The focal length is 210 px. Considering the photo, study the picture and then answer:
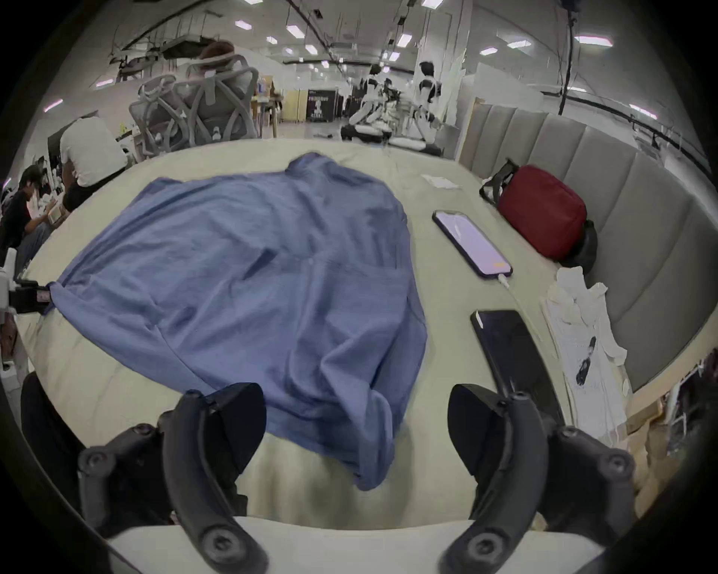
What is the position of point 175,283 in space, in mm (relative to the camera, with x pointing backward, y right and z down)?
(-172, -195, -4)

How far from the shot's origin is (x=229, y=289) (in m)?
0.185

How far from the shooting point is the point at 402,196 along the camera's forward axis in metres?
0.400

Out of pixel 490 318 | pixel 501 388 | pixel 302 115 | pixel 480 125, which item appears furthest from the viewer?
pixel 302 115

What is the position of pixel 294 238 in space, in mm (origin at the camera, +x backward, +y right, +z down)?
(-252, -80, -61)

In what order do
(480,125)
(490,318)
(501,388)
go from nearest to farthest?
(501,388)
(490,318)
(480,125)

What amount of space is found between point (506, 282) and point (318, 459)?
0.297 metres

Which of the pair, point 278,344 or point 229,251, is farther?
point 229,251

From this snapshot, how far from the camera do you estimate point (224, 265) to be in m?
0.206

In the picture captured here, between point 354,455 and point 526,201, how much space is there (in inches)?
21.46

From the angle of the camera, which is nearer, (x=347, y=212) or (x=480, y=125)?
(x=347, y=212)

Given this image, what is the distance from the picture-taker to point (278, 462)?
0.099 m

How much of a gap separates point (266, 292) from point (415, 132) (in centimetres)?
348.2

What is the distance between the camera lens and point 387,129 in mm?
3193

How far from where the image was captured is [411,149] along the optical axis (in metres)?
2.305

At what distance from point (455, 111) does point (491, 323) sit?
3648mm

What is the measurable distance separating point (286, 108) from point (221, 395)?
7.461m

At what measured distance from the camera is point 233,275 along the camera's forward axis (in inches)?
7.82

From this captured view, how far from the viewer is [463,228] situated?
326mm

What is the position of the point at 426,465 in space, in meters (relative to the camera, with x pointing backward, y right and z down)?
(-0.107, 0.046, 0.122)

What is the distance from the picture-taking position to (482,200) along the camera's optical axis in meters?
0.487

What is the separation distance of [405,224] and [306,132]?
5001mm

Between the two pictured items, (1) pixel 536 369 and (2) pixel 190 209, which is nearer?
(1) pixel 536 369
